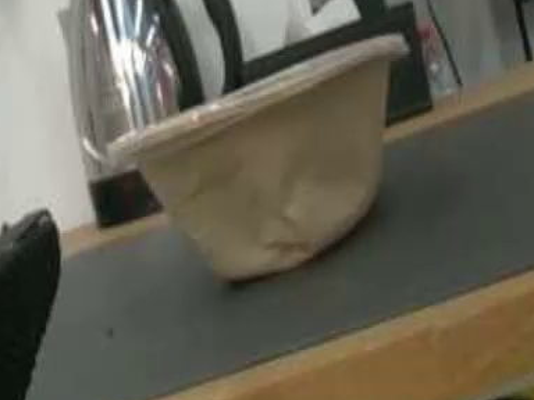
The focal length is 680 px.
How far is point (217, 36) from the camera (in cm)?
80.8
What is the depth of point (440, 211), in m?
0.384
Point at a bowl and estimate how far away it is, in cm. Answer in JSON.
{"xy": [267, 171], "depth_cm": 32.2}
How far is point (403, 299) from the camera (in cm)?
27.8
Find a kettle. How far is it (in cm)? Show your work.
Location: (134, 64)
Endpoints: (73, 92), (243, 69)
Apparent span = sqrt((243 - 73)**2 + (92 - 69)**2) = 172 px
Actual span ~ 19.9 cm
Depth = focal length * actual span / apparent span = 680 * 19.9 / 172 = 78.7 cm
